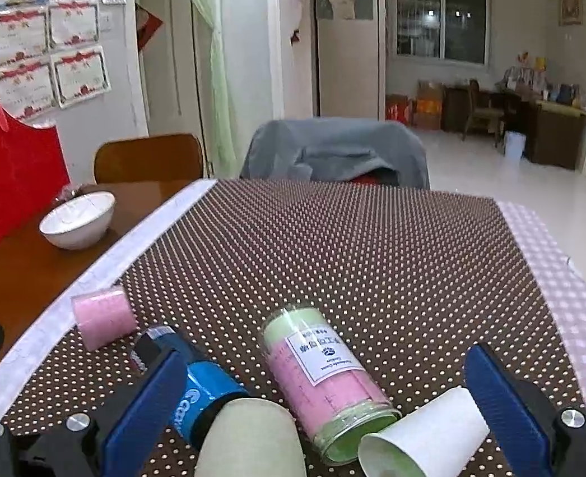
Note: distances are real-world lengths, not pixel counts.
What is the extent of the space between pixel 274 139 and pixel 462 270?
68.0 cm

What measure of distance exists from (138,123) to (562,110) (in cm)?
388.5

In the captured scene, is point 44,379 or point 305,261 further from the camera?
point 305,261

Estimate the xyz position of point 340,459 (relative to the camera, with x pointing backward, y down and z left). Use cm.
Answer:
(-22.0, 16.5, -3.3)

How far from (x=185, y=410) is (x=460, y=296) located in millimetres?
335

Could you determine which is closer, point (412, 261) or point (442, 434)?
point (442, 434)

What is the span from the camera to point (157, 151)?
38.23 inches

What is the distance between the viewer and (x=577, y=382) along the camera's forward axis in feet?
0.79

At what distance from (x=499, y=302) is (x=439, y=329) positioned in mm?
99

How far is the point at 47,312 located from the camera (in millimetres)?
404

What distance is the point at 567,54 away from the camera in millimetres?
2823

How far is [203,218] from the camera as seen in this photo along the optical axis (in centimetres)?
62.2

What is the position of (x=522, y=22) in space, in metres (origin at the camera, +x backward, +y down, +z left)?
(-3.341, -3.088, -3.091)

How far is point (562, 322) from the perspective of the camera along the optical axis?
31.7 cm

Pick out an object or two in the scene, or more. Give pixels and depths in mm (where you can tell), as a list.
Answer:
- white paper cup (422, 452): 169 mm
- white bowl (78, 220)
- red bag (1, 185)
- wooden table (15, 269)

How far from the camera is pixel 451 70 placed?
4.10m

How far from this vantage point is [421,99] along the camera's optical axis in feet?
13.97

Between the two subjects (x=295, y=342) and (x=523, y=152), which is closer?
(x=295, y=342)
